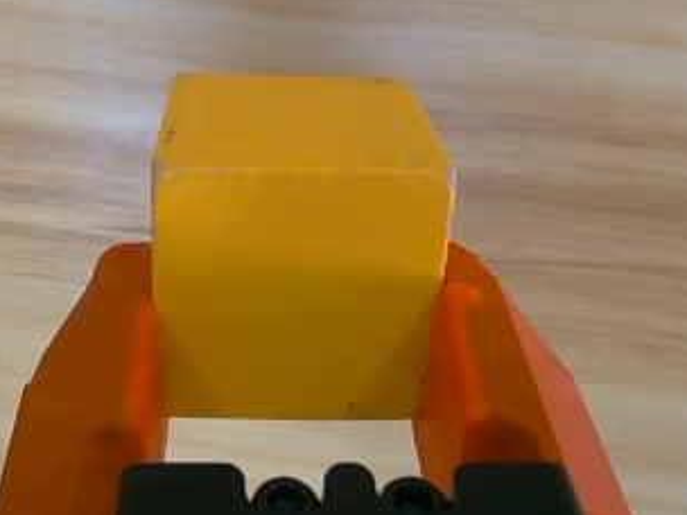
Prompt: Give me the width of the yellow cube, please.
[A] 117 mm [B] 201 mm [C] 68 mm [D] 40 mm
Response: [D]

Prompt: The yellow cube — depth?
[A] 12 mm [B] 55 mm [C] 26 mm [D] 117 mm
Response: [D]

